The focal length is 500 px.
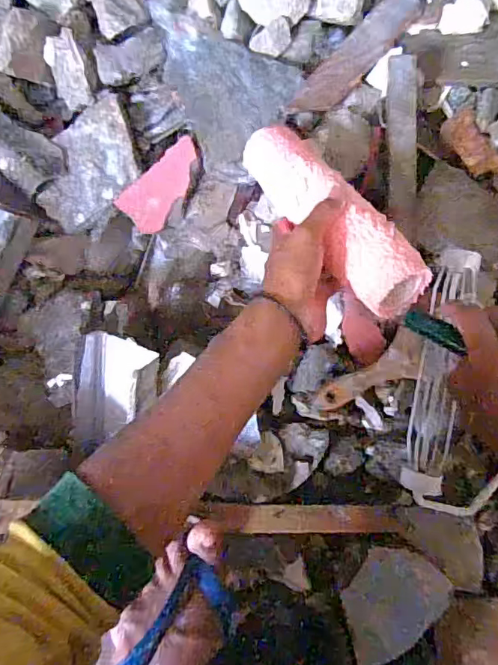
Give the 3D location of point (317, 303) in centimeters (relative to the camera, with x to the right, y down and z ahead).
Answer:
(5.5, -2.6, 39.2)

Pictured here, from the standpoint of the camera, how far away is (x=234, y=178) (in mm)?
539

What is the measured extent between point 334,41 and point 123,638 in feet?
2.071

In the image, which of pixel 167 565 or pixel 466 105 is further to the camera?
pixel 466 105

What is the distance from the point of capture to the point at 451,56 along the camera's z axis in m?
0.519

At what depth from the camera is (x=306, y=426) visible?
53.7cm

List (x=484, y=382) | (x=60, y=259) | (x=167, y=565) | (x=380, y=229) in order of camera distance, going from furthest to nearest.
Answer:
(x=60, y=259) → (x=484, y=382) → (x=167, y=565) → (x=380, y=229)

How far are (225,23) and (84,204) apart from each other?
25.9cm

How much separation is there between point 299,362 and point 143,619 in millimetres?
267

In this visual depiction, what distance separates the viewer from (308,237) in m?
0.378

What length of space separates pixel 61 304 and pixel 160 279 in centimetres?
10.7

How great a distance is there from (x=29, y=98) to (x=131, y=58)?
0.410 ft

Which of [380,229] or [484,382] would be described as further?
[484,382]

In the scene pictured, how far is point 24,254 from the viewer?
0.539 meters

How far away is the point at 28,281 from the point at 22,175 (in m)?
0.113

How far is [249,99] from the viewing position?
52.3 centimetres

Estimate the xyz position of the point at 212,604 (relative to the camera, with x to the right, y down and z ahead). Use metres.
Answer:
(-0.031, 0.235, 0.470)

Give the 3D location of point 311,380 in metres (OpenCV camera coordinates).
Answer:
(0.068, 0.047, 0.538)

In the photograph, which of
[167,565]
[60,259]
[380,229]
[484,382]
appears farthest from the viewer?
[60,259]

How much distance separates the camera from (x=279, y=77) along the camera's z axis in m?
0.523

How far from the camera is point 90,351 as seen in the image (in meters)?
0.499

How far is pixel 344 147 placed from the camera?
52.8cm
